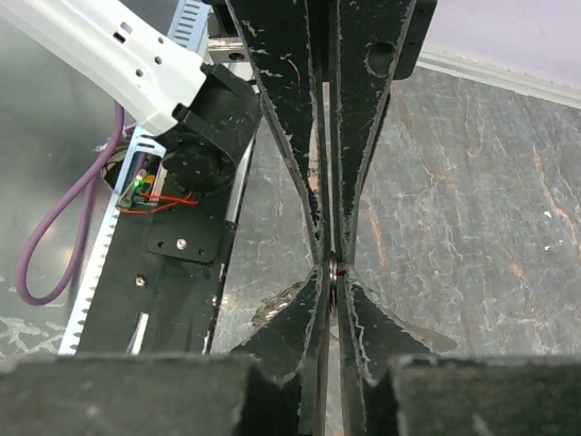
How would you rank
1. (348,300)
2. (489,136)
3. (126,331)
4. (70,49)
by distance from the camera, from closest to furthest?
(348,300)
(70,49)
(126,331)
(489,136)

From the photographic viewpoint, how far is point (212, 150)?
392 mm

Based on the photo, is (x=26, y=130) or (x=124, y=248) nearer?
(x=124, y=248)

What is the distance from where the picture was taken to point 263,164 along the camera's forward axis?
20.96 inches

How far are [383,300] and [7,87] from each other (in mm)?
464

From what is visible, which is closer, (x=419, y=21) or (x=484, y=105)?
(x=419, y=21)

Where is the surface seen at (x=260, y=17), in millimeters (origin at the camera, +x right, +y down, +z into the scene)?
(-7, -48, 111)

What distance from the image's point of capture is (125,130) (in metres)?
0.523

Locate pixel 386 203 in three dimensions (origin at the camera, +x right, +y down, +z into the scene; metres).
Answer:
(0.114, -0.017, 0.535)

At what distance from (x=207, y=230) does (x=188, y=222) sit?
0.068 feet

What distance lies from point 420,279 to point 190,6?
0.439 meters

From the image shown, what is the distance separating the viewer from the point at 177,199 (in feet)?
1.602

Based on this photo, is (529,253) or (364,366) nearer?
(364,366)

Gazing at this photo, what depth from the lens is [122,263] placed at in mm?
468

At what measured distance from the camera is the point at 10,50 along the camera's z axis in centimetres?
54.1

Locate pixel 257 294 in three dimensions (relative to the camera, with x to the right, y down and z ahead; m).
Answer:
(-0.032, 0.078, 0.478)

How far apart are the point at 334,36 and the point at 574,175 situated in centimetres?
60.2

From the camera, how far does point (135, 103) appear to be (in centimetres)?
36.8

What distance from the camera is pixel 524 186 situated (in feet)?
1.866

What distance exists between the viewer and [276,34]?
11.4cm

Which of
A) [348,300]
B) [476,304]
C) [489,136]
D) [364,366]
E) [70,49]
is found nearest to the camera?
[364,366]

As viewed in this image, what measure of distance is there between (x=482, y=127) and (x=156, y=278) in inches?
17.61

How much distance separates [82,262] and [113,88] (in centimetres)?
18.8
